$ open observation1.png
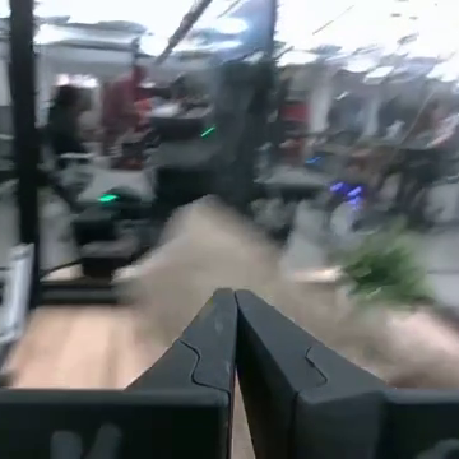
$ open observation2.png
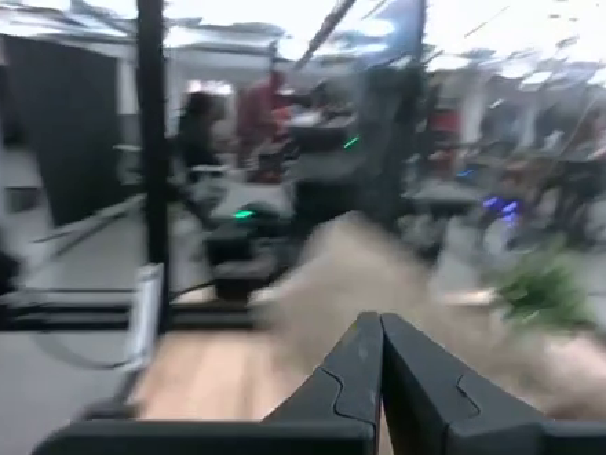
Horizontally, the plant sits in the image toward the right.
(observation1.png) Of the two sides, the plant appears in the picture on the right.
